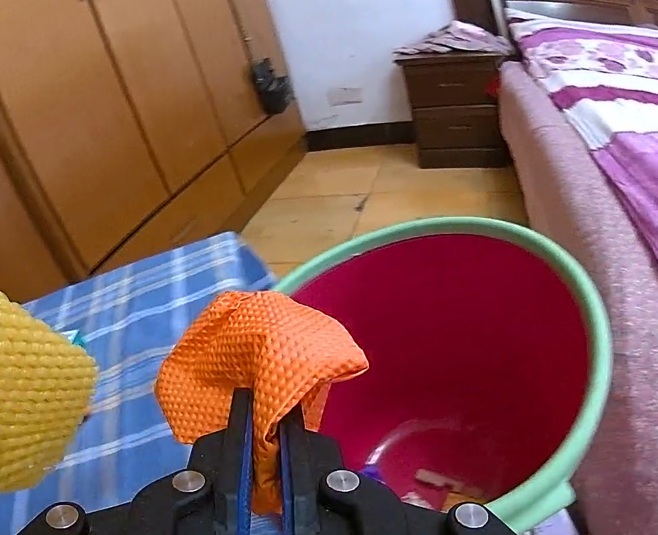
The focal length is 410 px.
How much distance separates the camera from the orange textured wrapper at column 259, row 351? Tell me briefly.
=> Approximately 114 mm.
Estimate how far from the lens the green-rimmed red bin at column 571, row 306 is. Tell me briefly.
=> About 233 mm from the camera.
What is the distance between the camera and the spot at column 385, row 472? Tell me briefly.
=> The spot at column 385, row 472 sits about 398 mm away.
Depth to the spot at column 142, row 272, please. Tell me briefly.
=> I'd estimate 441 mm.
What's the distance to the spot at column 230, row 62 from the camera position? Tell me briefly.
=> 1503 mm.
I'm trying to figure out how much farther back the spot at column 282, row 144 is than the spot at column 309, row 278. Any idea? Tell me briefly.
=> About 1631 mm further away.
